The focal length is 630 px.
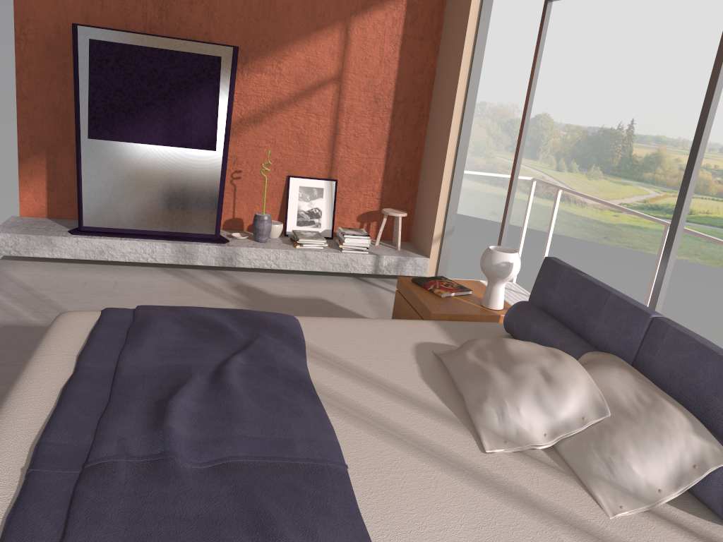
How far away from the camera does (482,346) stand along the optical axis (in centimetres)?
260

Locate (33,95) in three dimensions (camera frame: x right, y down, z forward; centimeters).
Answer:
(-264, -141, 503)

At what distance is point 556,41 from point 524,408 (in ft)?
68.0

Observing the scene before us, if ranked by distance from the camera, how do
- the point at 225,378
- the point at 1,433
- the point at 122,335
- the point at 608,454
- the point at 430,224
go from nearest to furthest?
the point at 1,433, the point at 608,454, the point at 225,378, the point at 122,335, the point at 430,224

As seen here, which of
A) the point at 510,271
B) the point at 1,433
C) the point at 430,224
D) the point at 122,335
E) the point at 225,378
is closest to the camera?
the point at 1,433

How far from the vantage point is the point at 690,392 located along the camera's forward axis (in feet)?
7.26

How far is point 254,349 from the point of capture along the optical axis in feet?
8.31

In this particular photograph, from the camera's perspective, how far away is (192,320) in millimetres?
2764

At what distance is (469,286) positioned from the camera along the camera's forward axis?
3925 mm

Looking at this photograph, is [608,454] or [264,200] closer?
[608,454]

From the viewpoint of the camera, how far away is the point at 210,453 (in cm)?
182

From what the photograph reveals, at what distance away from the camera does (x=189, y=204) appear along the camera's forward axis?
5119 millimetres

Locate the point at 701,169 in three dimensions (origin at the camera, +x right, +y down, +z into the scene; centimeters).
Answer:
(1051, -315, 1936)

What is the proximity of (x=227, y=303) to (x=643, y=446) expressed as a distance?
334 cm

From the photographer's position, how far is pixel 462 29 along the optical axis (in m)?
5.21

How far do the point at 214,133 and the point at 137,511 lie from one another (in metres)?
3.92

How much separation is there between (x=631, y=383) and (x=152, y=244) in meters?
3.91

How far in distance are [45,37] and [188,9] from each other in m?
1.13

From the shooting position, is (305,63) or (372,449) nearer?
(372,449)

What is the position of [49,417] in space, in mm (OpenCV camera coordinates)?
(-974, 457, 1952)

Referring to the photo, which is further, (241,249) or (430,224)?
(430,224)

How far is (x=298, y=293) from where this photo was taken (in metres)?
5.10

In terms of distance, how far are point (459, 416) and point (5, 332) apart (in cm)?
290
